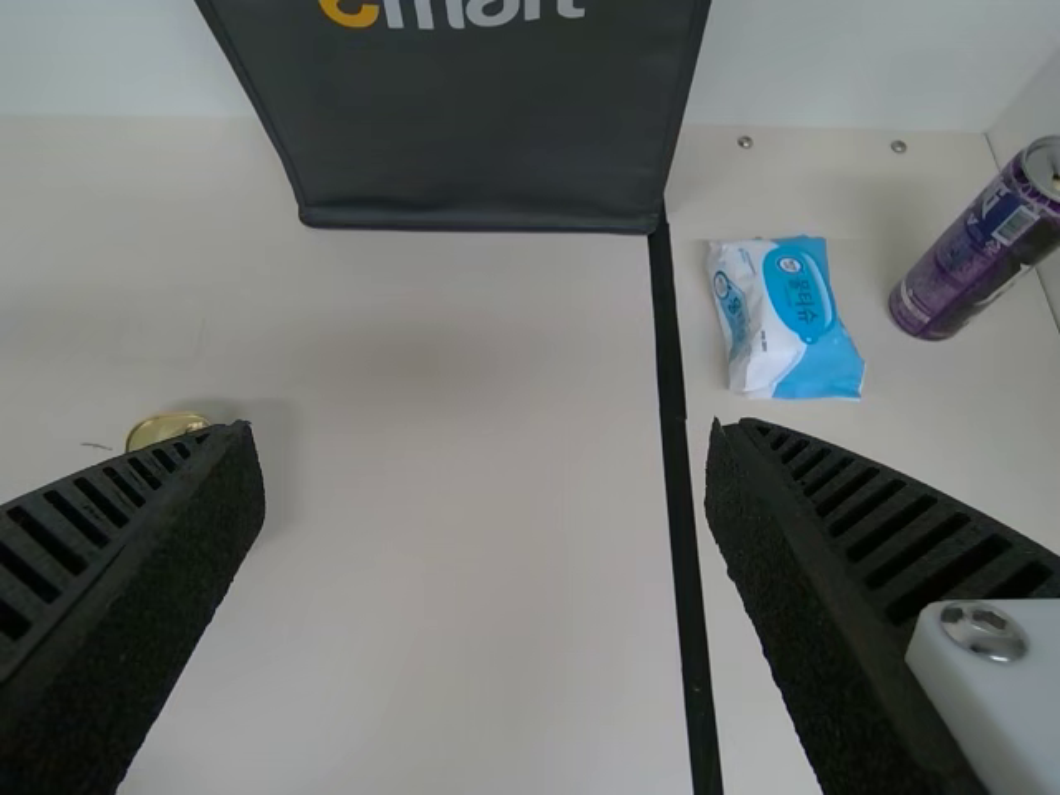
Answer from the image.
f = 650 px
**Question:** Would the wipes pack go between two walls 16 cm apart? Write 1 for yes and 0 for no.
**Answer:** 1

